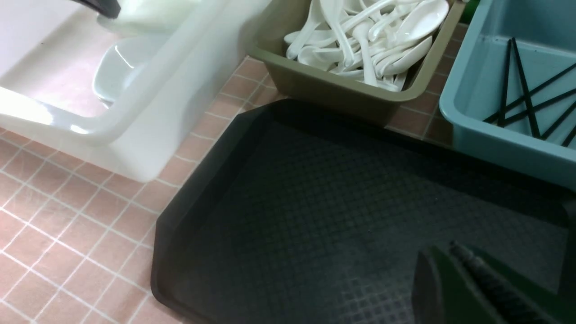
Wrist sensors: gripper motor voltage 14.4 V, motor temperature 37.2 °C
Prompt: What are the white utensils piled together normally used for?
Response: Eating soup

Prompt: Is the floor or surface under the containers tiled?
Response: Yes, it is.

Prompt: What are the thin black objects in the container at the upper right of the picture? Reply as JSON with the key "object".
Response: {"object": "chopsticks"}

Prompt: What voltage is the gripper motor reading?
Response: 14.4 V

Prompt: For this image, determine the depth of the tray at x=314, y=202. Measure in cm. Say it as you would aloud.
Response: Forty-seven centimetres.

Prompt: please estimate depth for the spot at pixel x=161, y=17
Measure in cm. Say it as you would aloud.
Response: Sixty-seven centimetres.

